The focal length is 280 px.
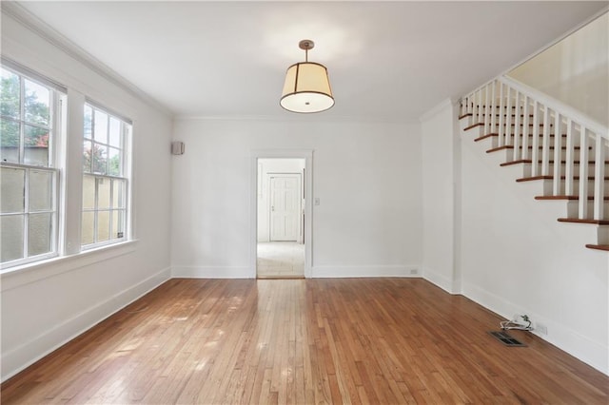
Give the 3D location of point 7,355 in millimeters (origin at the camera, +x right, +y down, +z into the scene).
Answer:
(-2021, 1038, 1933)

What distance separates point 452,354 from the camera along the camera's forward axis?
2.30 meters

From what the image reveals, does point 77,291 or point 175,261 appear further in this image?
point 175,261

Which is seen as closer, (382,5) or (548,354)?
(382,5)

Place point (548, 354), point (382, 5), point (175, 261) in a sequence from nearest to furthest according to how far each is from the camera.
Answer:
point (382, 5) < point (548, 354) < point (175, 261)

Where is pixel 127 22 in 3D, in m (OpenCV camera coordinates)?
(-1.33, -1.36, 2.14)

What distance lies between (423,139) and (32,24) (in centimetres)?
473

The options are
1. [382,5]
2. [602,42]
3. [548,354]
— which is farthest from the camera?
[602,42]

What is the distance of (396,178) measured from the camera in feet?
15.5

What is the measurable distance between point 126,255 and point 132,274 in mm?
290

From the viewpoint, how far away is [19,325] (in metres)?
2.03

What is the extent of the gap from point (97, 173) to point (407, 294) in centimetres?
396

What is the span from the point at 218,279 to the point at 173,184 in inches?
65.5

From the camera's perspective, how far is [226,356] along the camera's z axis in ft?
7.34

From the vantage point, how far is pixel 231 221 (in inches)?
180

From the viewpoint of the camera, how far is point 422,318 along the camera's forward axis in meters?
2.99

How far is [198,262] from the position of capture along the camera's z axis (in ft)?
15.0

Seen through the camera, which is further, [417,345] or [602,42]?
[602,42]

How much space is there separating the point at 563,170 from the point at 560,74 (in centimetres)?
161

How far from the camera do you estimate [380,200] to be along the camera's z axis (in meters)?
4.70

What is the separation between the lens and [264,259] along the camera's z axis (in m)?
6.15

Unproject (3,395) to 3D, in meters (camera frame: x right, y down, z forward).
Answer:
(-1.86, 1.19, 1.75)

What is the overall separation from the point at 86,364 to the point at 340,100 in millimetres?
3727
